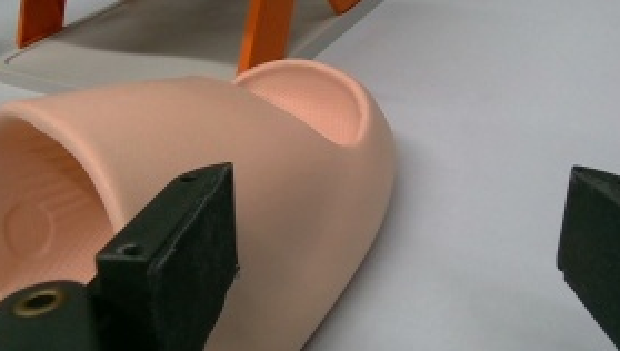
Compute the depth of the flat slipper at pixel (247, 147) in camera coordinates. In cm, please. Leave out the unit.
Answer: 14.3
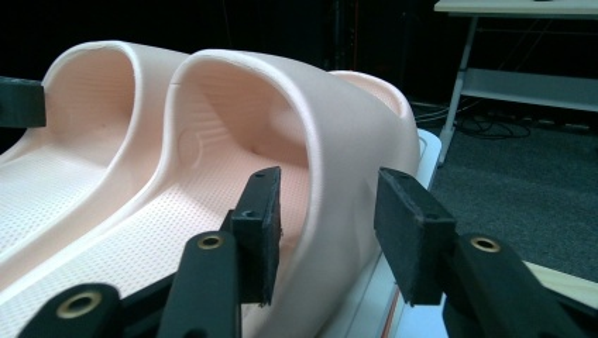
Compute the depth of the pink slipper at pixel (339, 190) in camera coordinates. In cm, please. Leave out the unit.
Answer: 9.3
